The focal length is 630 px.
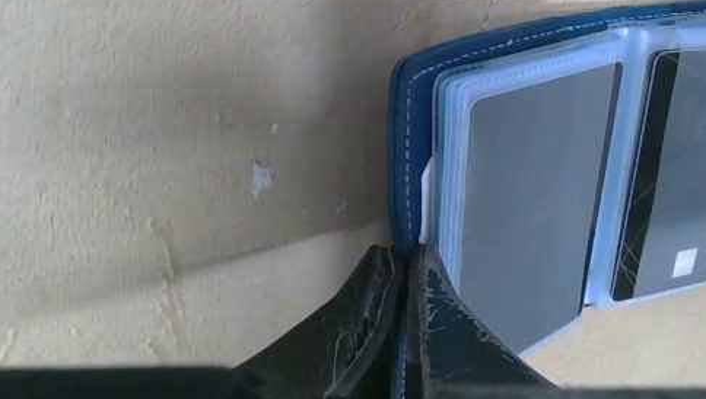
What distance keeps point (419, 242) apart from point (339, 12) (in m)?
0.055

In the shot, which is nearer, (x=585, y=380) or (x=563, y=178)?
(x=563, y=178)

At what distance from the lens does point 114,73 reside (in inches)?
5.00

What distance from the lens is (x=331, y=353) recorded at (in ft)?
0.278

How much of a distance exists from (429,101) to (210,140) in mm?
48

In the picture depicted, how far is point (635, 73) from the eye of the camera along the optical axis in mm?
157

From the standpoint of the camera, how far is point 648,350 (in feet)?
0.801

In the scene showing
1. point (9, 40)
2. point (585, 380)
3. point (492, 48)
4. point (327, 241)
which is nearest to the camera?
point (9, 40)

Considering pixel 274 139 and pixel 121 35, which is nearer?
pixel 121 35

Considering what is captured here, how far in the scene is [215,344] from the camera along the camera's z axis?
0.165 meters

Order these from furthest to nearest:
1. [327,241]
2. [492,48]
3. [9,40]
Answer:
[327,241]
[492,48]
[9,40]

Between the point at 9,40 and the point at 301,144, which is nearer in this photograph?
the point at 9,40

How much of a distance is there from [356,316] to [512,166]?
68 millimetres

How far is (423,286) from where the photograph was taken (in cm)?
11.2

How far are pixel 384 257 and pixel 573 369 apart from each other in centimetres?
13.4

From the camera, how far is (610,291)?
0.193m

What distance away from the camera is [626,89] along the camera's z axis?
0.158 m

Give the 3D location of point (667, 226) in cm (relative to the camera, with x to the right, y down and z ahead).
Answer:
(9.8, 0.9, 18.6)

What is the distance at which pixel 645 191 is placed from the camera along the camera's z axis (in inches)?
6.95

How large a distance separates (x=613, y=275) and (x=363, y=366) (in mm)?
136

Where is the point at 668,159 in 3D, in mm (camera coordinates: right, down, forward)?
(93, -11, 174)

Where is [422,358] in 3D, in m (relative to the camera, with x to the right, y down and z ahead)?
(0.009, 0.020, 0.081)

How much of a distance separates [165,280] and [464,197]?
0.234 feet
